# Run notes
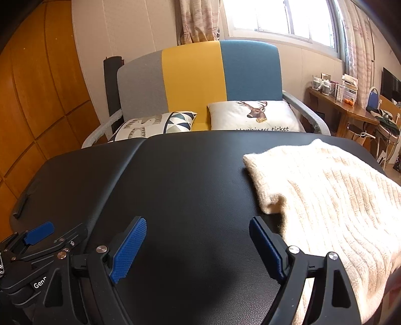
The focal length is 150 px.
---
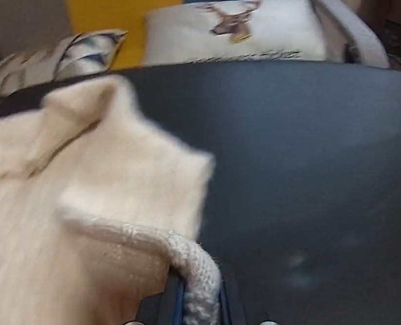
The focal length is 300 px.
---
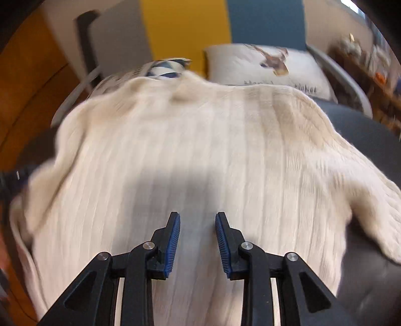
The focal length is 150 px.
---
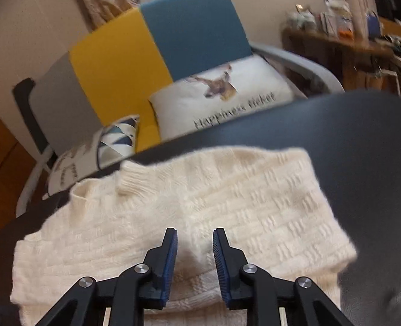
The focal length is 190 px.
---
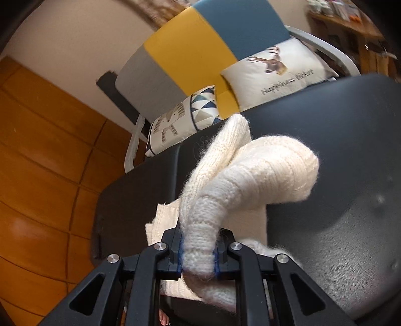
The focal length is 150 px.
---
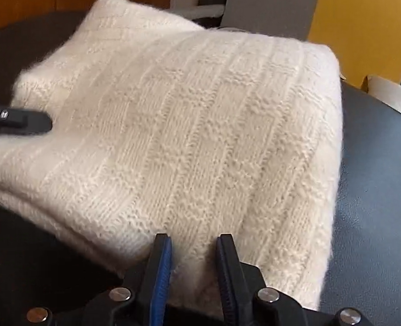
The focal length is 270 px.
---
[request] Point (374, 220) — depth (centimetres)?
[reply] Maybe 18.7 cm.
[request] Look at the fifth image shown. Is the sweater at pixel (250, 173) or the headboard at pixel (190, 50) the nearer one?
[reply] The closer one is the sweater.
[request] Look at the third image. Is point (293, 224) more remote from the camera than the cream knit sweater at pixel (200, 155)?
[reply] Nope.
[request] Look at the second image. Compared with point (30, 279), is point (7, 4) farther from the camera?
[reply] Yep.
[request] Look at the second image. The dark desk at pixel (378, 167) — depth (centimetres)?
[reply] Looks like 28.2 cm.
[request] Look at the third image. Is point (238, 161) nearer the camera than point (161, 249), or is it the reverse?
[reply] Going with point (161, 249).
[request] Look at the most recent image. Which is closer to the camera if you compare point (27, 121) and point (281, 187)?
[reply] Going with point (281, 187).
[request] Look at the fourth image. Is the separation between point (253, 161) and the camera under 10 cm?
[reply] Nope.
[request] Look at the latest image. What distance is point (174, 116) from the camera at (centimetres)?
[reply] I'd say 12.9 cm.
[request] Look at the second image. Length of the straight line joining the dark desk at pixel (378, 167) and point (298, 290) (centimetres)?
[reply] I'd say 16.4 cm.
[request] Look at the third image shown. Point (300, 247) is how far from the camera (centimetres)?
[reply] The depth is 10.4 cm.
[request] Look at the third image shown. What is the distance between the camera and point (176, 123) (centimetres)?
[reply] I'd estimate 18.9 cm.
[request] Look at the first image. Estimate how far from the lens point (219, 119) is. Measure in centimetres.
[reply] I'd estimate 74.0 cm.
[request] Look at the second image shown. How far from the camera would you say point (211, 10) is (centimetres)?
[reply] 72.8 cm.
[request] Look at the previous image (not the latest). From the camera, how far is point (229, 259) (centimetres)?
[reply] Somewhere near 7.1 cm.
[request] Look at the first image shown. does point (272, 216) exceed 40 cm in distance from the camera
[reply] Nope.
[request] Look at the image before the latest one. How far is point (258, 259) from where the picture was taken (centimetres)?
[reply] It's 6.7 cm away.
